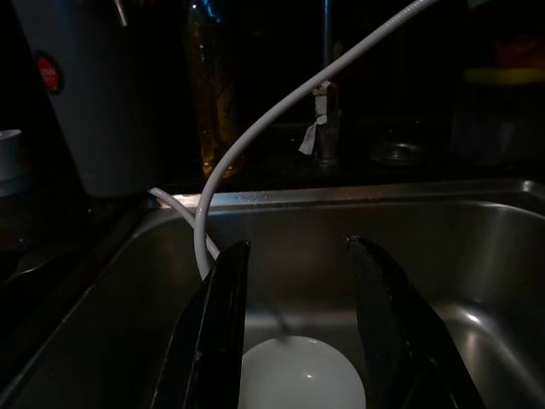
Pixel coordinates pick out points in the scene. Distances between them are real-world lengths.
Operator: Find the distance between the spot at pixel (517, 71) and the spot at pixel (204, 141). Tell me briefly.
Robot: I'd say 39.6 centimeters.
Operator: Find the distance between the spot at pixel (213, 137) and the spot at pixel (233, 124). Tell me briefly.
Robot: I'd say 3.4 centimeters.
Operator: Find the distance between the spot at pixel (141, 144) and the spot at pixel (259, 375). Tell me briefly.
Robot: I'd say 32.3 centimeters.
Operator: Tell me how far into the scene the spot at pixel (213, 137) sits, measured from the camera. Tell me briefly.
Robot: 45.9 centimeters.
